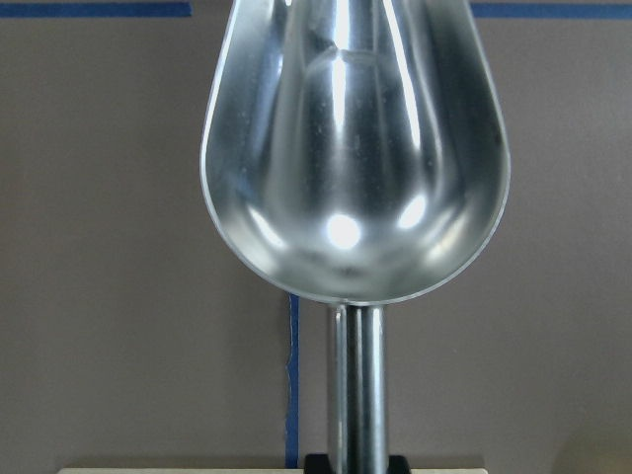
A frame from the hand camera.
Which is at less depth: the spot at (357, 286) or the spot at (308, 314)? Pretty sure it's the spot at (357, 286).
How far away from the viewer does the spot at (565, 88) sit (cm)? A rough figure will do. It's about 32 centimeters away.
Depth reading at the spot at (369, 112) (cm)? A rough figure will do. Its depth is about 14 centimeters.
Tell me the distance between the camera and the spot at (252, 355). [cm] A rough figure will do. The spot at (252, 355) sits about 34 centimeters away.
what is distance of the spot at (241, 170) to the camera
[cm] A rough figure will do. That's 14 centimeters.
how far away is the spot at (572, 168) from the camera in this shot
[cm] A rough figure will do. 33 centimeters, roughly.
